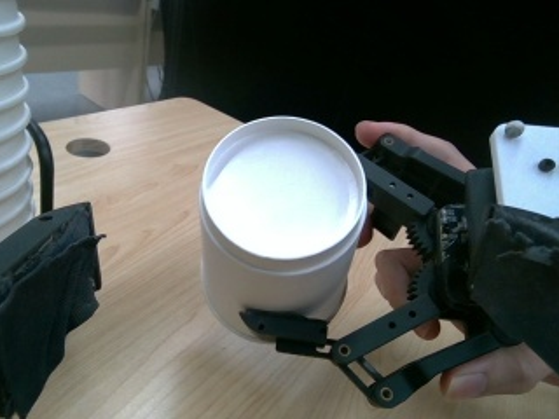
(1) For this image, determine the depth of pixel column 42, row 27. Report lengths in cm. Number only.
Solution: 138.9
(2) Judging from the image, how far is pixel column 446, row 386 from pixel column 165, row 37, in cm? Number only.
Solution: 167.7
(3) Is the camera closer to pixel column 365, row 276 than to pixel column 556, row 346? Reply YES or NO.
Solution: NO
